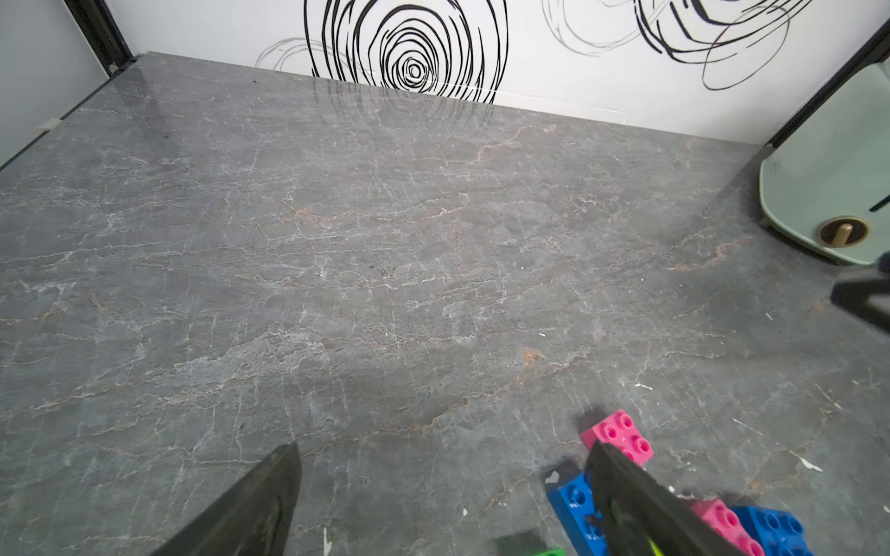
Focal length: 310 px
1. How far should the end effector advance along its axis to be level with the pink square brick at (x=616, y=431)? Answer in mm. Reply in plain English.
The along-axis distance from the fingertips to the pink square brick at (x=616, y=431) works out to 84 mm.
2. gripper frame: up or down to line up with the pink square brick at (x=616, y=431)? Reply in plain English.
In the tool frame, the vertical direction toward the pink square brick at (x=616, y=431) is down.
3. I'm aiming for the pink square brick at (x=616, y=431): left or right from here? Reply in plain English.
With respect to the fingers, the pink square brick at (x=616, y=431) is located on the right.
